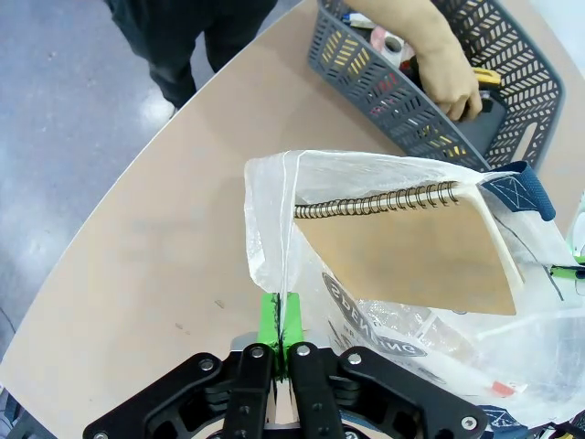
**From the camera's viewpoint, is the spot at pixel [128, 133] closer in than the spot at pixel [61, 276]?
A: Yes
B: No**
B

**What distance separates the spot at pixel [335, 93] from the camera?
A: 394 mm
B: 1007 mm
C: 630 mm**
A

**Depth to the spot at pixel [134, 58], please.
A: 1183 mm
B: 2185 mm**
A

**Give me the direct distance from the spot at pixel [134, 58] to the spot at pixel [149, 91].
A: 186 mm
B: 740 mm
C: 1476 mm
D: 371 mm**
A

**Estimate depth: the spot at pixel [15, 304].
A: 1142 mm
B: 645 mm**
A

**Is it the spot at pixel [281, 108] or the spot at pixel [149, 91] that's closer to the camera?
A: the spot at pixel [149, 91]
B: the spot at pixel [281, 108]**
B

